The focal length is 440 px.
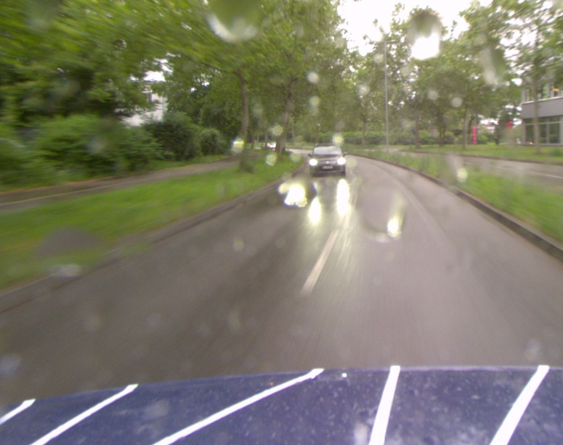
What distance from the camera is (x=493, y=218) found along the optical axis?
308 inches

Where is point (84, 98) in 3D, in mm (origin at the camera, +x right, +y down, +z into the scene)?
(-10313, -6960, 26944)

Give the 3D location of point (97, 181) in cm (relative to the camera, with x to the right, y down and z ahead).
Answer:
(-745, -195, 2158)

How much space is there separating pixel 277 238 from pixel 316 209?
10.6ft

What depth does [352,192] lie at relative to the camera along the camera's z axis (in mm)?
14669

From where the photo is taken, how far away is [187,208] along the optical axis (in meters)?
11.7

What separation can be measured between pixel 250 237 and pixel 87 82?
2304cm

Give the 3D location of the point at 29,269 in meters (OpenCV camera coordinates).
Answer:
(-3.07, 0.52, 6.93)

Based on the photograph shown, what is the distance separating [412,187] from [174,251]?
939 centimetres

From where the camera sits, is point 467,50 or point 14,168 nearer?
point 14,168

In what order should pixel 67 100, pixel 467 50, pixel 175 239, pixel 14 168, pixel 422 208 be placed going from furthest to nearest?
1. pixel 67 100
2. pixel 467 50
3. pixel 14 168
4. pixel 422 208
5. pixel 175 239

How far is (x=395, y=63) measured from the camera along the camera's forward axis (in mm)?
50310

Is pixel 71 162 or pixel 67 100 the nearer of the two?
pixel 71 162

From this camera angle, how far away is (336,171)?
2150cm

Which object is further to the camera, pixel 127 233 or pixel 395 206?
pixel 395 206

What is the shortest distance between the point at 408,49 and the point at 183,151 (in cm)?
3544

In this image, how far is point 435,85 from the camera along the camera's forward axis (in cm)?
3930

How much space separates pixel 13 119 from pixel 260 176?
13.8 metres

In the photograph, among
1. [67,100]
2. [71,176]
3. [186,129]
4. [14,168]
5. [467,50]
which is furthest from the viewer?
[186,129]

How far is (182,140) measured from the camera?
32.7m

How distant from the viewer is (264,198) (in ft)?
49.0

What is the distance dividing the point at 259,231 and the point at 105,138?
16.2 meters

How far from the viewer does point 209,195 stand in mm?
13644
